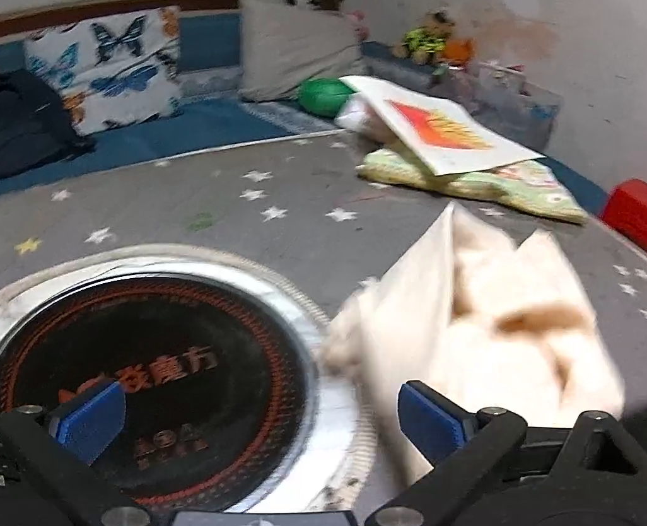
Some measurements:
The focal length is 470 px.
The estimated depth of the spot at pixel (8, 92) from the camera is one hundred nineteen centimetres.
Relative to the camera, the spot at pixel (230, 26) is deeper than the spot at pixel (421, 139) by one hundred twenty-four centimetres.
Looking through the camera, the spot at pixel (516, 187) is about fifty-seven centimetres away.
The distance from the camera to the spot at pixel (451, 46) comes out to one hundred eighty-nine centimetres.
